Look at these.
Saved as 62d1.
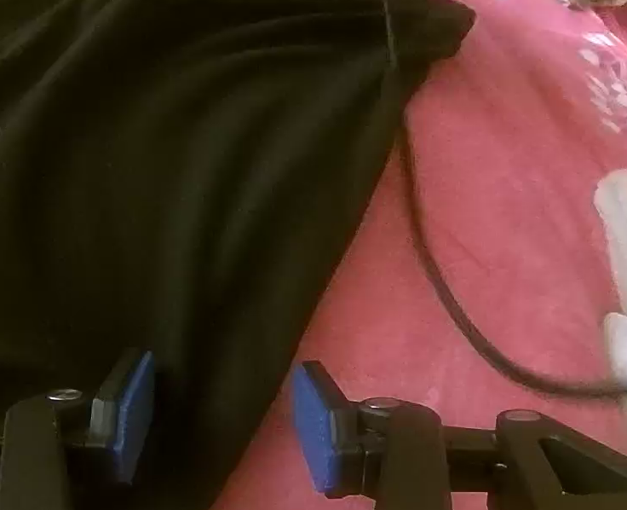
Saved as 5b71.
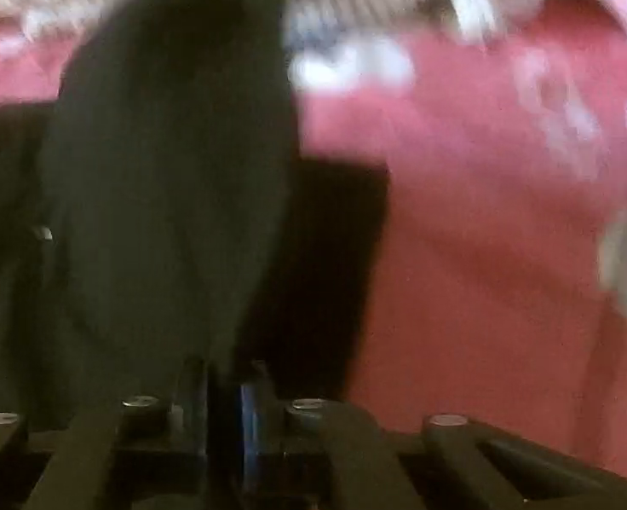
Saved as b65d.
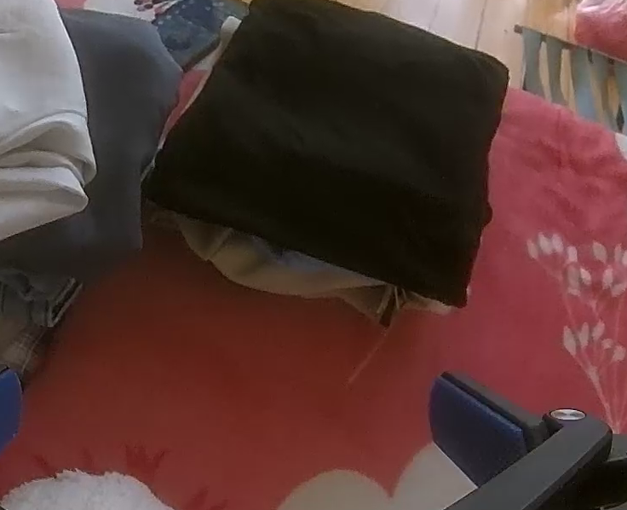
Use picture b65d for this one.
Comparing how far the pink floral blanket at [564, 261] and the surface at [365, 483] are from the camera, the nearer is the surface at [365, 483].
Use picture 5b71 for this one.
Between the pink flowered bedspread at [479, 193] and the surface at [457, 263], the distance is 5.4 cm.
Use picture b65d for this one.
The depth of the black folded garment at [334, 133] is 43.7 cm.
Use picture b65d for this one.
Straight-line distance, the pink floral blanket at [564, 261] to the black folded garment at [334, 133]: 22.1 cm.
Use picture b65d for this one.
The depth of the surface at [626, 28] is 137.4 cm.
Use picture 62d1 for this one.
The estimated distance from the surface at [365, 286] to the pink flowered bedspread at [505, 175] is 11.4 cm.
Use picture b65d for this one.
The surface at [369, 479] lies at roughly 38.4 cm from the camera.
